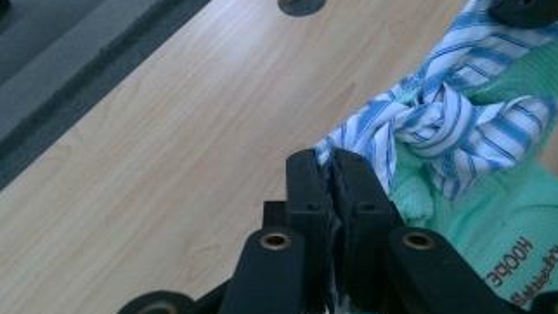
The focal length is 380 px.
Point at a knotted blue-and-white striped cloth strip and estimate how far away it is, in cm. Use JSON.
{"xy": [472, 139], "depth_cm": 11.4}
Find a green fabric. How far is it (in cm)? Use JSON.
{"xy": [539, 240], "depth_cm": 22.8}
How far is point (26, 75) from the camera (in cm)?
116.0
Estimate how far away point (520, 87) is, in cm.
12.9
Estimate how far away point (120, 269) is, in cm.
26.8
